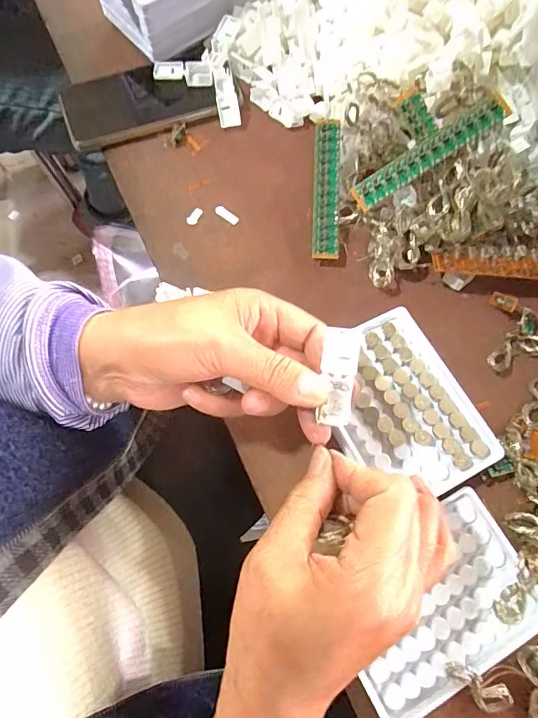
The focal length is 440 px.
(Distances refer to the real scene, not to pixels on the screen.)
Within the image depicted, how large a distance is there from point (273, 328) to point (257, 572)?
0.131m

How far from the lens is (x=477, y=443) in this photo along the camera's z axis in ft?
1.022

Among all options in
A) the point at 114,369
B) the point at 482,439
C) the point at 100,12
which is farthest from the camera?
the point at 100,12

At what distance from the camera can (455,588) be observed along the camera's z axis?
295 mm

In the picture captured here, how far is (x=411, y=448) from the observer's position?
31.1 centimetres

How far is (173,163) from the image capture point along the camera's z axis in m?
0.417

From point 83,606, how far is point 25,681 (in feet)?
0.155

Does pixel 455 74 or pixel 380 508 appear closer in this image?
pixel 380 508

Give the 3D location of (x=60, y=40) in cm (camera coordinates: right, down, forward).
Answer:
(-23.0, -35.1, 48.8)

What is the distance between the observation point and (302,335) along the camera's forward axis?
266 mm

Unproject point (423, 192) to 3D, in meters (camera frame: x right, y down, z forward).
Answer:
(0.139, -0.150, 0.398)

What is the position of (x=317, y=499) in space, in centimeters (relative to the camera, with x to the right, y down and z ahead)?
(2.4, 7.0, 21.9)

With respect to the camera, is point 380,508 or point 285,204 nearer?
point 380,508

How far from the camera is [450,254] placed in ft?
1.187

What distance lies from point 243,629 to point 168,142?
0.406 metres

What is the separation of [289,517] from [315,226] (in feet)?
0.824

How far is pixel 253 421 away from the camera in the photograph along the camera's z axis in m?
0.340

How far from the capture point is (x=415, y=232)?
0.362m

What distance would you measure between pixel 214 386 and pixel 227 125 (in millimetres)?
298

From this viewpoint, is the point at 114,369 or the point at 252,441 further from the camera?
the point at 252,441

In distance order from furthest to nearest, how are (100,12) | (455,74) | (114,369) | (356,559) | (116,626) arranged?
(100,12)
(455,74)
(116,626)
(114,369)
(356,559)

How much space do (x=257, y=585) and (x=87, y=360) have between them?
146 millimetres

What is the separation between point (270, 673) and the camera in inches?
7.49
